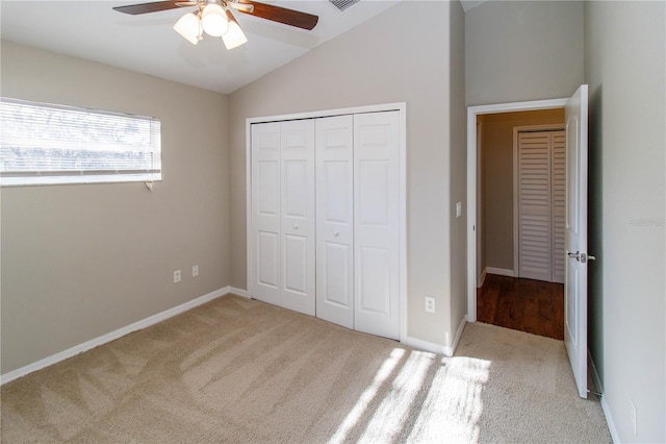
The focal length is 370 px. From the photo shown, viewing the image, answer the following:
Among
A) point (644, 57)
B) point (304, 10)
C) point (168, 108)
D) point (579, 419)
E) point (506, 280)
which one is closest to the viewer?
point (644, 57)

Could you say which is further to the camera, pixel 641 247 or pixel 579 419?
pixel 579 419

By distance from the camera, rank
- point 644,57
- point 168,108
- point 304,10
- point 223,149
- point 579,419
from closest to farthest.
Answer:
point 644,57
point 579,419
point 304,10
point 168,108
point 223,149

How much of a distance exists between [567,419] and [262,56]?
11.4ft

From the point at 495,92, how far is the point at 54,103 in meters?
3.46

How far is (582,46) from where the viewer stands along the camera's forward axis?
2.85 metres

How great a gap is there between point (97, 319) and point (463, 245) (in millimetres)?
3184

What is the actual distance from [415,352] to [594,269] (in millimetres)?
1385

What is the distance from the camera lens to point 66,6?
2186mm

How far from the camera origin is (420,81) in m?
2.81

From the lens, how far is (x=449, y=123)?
272cm

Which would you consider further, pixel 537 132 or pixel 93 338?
pixel 537 132

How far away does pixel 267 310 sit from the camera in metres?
3.72

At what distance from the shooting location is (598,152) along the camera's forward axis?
92.0 inches

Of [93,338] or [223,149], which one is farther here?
[223,149]

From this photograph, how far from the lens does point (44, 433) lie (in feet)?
6.59

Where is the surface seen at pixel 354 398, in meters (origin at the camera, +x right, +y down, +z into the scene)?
(0.13, 1.10, 2.28)

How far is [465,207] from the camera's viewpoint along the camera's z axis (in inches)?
132

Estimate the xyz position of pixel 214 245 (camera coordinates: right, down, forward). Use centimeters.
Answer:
(-130, 26, 403)

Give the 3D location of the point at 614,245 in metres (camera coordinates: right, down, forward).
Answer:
(1.50, 0.12, 1.95)

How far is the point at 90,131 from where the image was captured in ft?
9.44

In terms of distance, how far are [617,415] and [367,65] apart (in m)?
2.82

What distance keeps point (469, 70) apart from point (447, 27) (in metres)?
0.70
